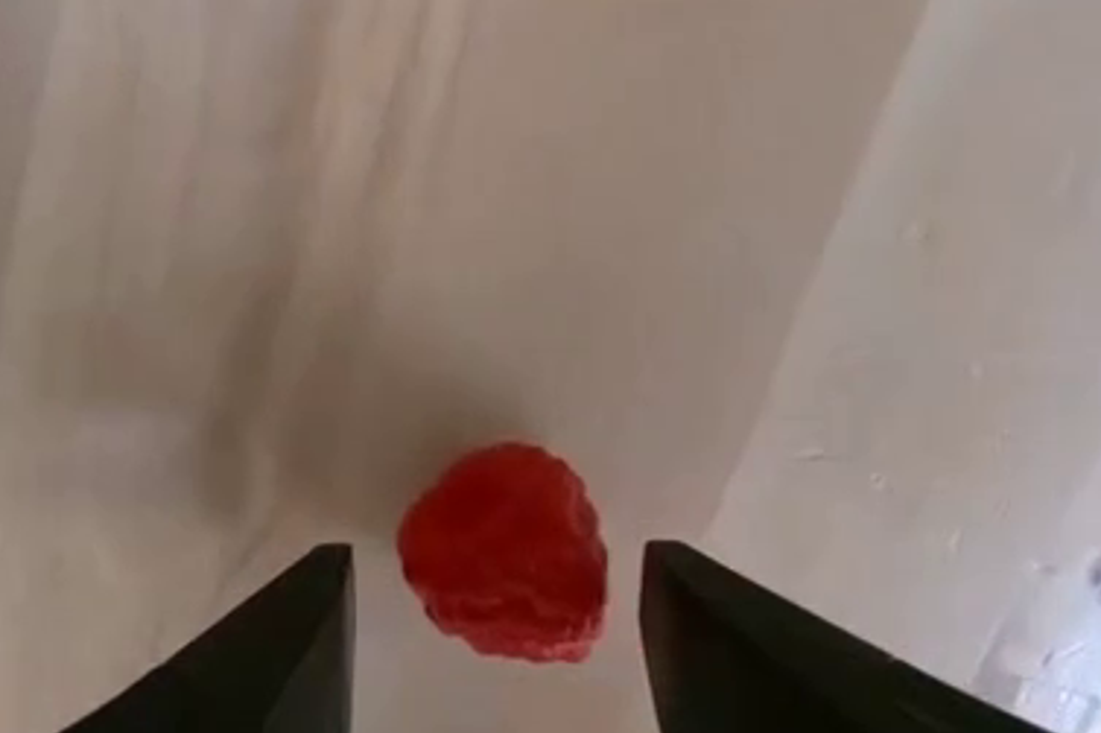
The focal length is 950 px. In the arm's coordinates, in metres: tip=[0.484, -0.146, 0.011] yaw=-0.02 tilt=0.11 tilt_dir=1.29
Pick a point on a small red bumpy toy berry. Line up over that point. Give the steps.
Small red bumpy toy berry: at (497, 535)
Going straight down, the gripper lands at: (514, 580)
Offset right in the image ≈ -0.002 m
Offset up in the image ≈ 0.005 m
Image right, in the arm's axes = (cos(yaw), sin(yaw)) = (cos(-0.02), sin(-0.02)) = (1.000, -0.020)
Image up, in the arm's axes = (-sin(yaw), cos(yaw)) = (0.020, 1.000)
Move = offset right × image right + offset up × image up = -0.002 × (1.000, -0.020) + 0.005 × (0.020, 1.000) = (-0.002, 0.005) m
Goal = tip + move = (0.484, -0.146) + (-0.002, 0.005) = (0.482, -0.141) m
Distance to move = √((-0.002)² + 0.005²) = 0.005 m
Already lined up (within 0.02 m)? 0.005 < 0.02, so yes
